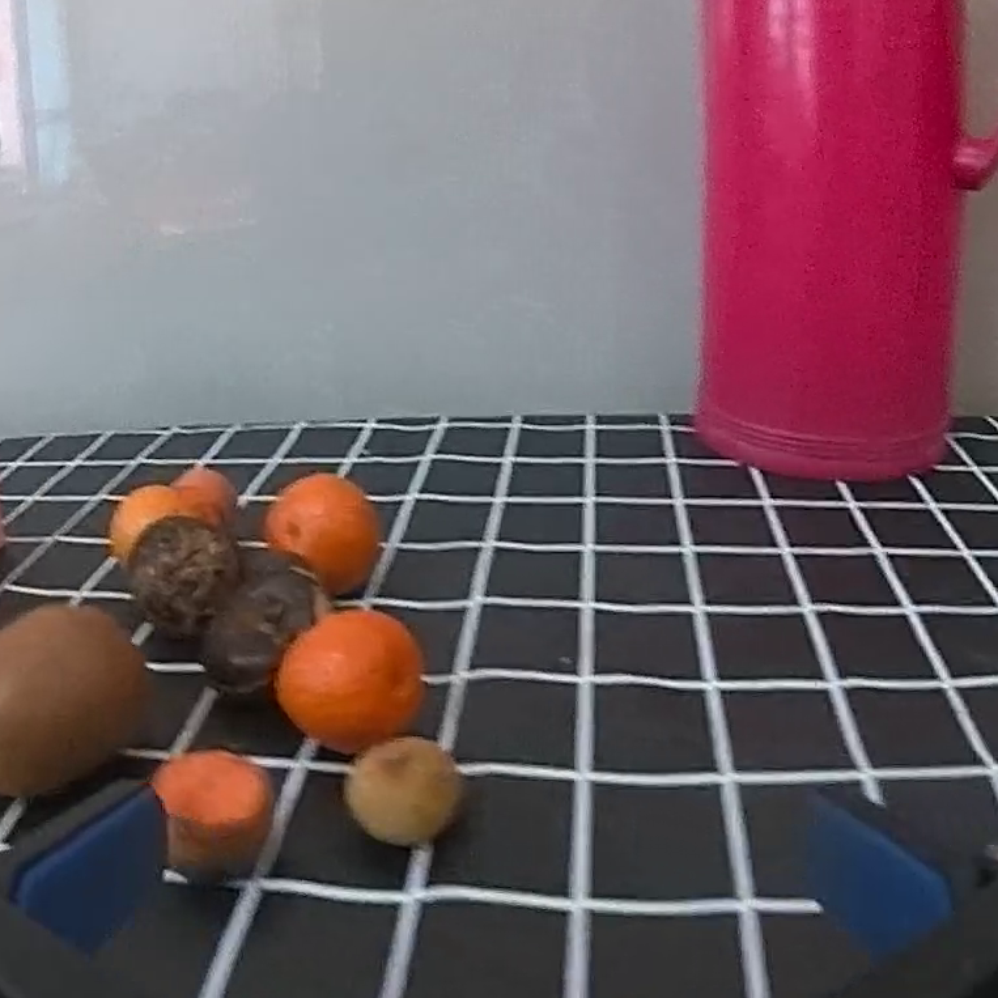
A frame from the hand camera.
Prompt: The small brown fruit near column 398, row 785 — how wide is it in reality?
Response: approximately 1.1 inches

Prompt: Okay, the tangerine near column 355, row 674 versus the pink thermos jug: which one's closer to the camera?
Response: the tangerine

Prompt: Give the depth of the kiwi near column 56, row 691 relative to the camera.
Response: approximately 9.3 inches

